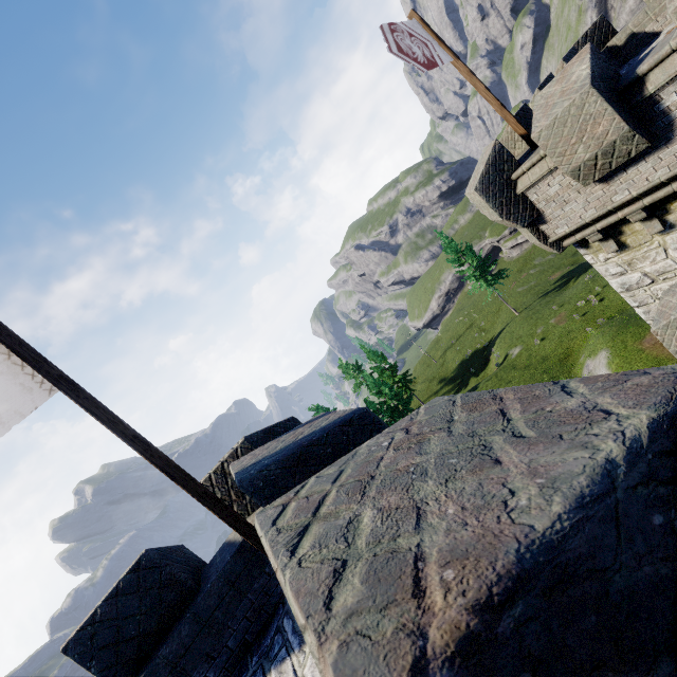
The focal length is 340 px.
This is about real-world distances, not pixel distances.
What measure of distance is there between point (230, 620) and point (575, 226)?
11242 millimetres

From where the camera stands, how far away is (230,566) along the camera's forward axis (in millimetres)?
4820

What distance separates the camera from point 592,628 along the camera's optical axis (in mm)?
625

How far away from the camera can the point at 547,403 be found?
1246mm

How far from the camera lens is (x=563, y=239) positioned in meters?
9.58

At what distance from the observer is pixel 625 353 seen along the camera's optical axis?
854 inches

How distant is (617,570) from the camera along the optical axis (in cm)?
68

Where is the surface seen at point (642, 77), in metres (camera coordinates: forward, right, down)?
(6.48, 5.83, -4.99)

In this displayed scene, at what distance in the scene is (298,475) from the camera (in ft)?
9.52

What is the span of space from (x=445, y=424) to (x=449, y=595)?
0.99 meters

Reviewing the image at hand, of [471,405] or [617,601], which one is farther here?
[471,405]

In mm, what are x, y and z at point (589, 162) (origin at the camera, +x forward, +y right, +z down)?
(7469, 5543, -3886)

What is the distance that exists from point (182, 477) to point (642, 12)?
20163 millimetres

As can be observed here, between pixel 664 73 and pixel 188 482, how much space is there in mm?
10578

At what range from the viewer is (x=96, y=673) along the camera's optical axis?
430 centimetres

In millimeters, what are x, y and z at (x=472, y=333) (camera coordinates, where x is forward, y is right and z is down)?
(54750, 21643, -770)

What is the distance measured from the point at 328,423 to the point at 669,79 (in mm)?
8790

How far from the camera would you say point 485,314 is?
183 ft

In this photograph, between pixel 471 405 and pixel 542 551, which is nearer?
pixel 542 551

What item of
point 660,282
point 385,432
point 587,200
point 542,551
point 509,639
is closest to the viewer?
point 509,639

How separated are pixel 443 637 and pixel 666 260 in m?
12.0

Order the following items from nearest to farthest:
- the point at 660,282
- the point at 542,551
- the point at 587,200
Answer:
1. the point at 542,551
2. the point at 587,200
3. the point at 660,282
